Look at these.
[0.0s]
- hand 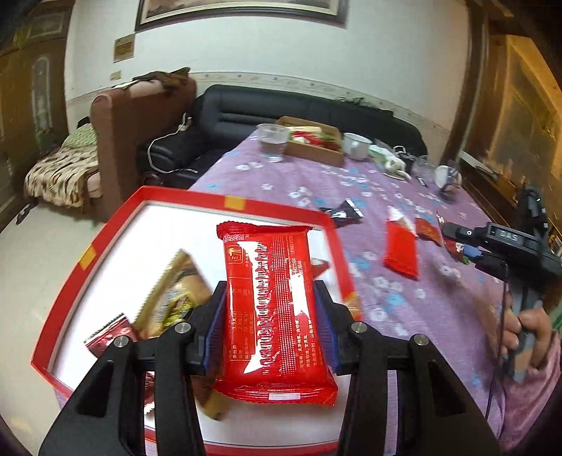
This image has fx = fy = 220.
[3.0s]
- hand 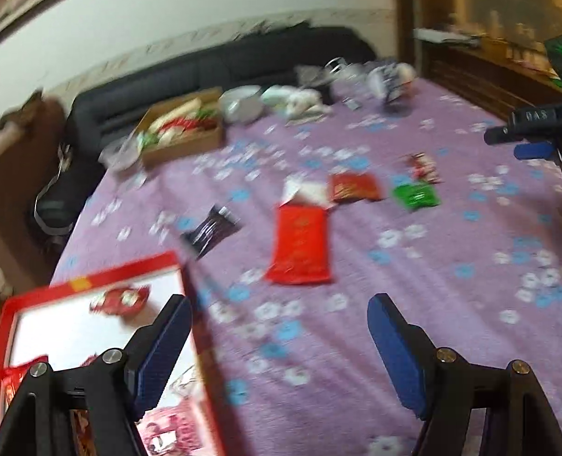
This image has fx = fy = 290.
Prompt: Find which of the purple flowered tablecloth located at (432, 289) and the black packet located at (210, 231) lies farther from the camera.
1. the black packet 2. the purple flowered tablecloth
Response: 1. the black packet

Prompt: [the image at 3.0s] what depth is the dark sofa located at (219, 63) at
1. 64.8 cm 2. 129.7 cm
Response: 2. 129.7 cm

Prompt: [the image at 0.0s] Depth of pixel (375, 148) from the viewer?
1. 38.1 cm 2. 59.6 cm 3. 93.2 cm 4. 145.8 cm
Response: 2. 59.6 cm

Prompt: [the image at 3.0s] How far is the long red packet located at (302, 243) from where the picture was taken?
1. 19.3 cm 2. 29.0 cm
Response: 2. 29.0 cm

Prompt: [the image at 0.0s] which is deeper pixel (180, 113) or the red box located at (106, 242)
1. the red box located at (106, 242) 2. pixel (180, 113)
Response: 2. pixel (180, 113)

